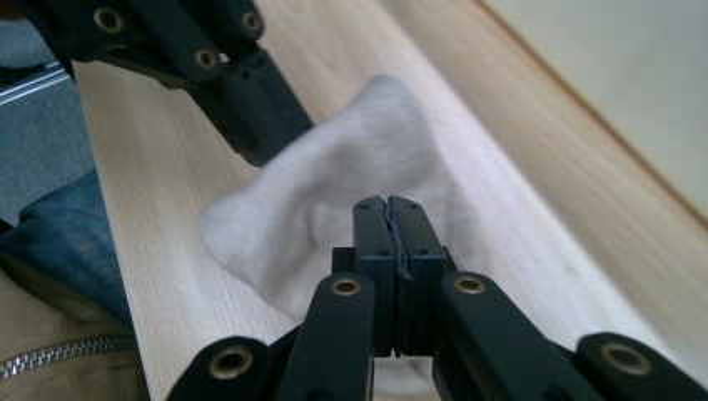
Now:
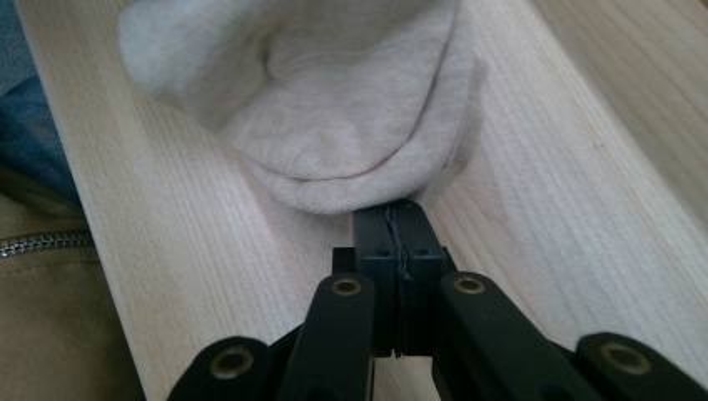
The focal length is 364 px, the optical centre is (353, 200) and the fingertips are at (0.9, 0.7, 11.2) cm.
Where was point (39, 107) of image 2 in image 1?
[76, 215]
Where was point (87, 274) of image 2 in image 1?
[111, 380]
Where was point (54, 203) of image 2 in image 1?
[84, 307]
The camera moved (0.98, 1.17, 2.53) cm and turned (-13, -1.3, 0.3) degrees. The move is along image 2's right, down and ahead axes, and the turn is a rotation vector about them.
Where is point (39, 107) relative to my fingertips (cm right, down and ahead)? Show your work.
Match in image 1: (76, 215)
Lens distortion: small
Corrected for the turn = (76, 215) rotated by (13, 1.3, -0.3) degrees = (84, 134)
Parallax in x = 84 - 39 = 45 px
Pixels from centre = 84 - 353 = -269 px
Depth = (focal length * move right - pixels from centre * move ahead) / parallax = (364 * 0.98 - (-269) * 2.53) / 45 = (356.72 - (-680.57)) / 45 = 1037.29 / 45 = 23.1 cm
Right of the camera ≈ -20.1 cm
Down from the camera ≈ -5.9 cm
From the fingertips = (right, down, depth) - fingertips = (-20.1, -5.9, 23.1) - (0.9, 0.7, 11.2) = (-21.0, -6.6, 11.9) cm
Is that point where the fingertips would close? no
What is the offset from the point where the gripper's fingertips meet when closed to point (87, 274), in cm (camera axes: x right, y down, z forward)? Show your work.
Match in image 1: (111, 380)
Lens distortion: small
Corrected for the turn = (111, 380) rotated by (13, 1.3, -0.3) degrees = (142, 286)
Parallax in x = 142 - 87 = 55 px
Pixels from centre = 142 - 353 = -211 px
Depth = (focal length * move right - pixels from centre * move ahead) / parallax = (364 * 0.98 - (-211) * 2.53) / 55 = (356.72 - (-533.83)) / 55 = 890.55 / 55 = 16.2 cm
Right of the camera ≈ -12.0 cm
Down from the camera ≈ 3.4 cm
From the fingertips = (right, down, depth) - fingertips = (-12.0, 3.4, 16.2) - (0.9, 0.7, 11.2) = (-12.9, 2.7, 5.0) cm
Is that point where the fingertips would close? no
